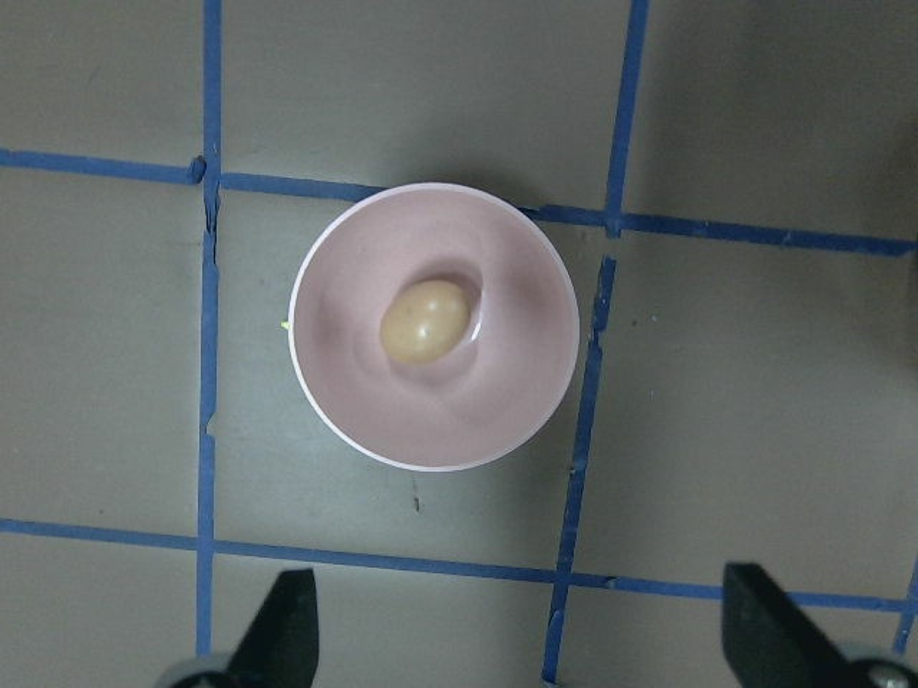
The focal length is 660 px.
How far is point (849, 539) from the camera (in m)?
0.438
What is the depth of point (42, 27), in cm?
36.8
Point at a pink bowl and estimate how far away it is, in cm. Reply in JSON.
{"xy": [448, 414], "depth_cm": 39.4}
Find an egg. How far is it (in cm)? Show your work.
Location: (425, 321)
Edges: (382, 321), (468, 321)
Span in pixels = 468 − 382 = 86 px
True span ≈ 5.1 cm
Distance = focal length × true span / span in pixels = 660 × 5.1 / 86 = 39.1 cm
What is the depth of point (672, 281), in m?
0.401
